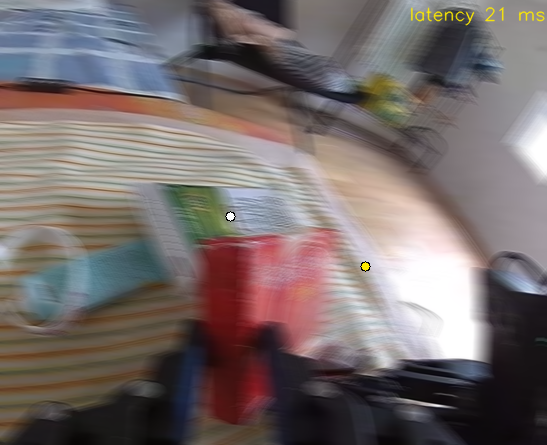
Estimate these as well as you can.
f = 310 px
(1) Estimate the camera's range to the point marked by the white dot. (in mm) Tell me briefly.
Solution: It's about 228 mm away.
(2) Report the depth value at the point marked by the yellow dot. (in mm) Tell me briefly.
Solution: Its depth is about 367 mm.
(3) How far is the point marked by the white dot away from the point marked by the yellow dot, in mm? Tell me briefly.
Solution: roughly 209 mm
